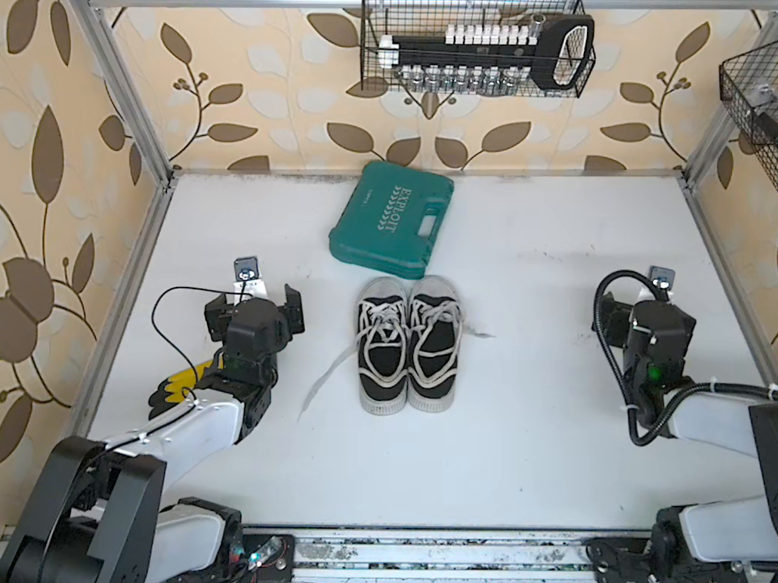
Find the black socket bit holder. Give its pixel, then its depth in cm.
(553, 53), 85.6 cm
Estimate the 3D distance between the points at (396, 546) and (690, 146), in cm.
99.0
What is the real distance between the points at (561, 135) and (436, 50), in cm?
45.5
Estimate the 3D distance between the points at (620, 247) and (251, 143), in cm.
79.4
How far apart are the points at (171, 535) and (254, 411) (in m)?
0.152
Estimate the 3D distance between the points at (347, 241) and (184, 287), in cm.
38.4
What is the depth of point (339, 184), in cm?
121.4
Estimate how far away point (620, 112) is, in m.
1.135
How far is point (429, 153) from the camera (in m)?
1.229
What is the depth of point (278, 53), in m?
1.038
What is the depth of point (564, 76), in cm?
86.2
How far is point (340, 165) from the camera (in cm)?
121.8
